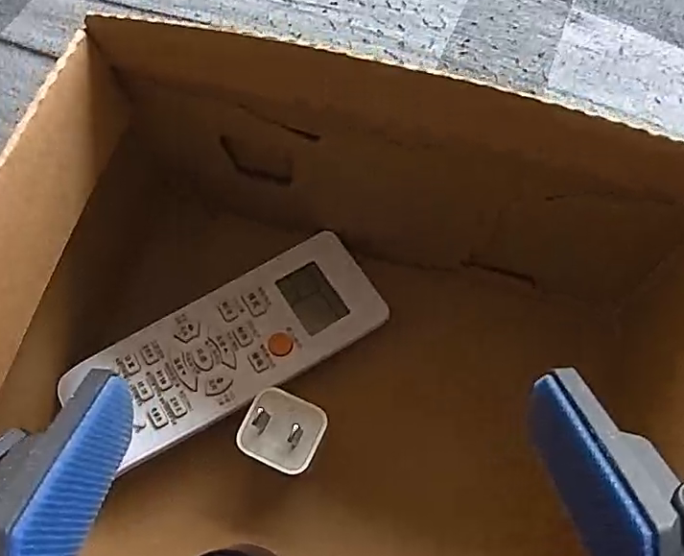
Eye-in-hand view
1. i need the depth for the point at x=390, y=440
approximately 0.226 m
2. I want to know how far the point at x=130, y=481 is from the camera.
approximately 0.223 m
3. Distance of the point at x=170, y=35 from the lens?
approximately 0.166 m
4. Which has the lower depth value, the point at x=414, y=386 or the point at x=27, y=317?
the point at x=27, y=317
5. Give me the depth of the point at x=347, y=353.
approximately 0.238 m
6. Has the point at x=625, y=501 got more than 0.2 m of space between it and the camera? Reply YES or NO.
NO
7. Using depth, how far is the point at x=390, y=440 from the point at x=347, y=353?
approximately 0.039 m
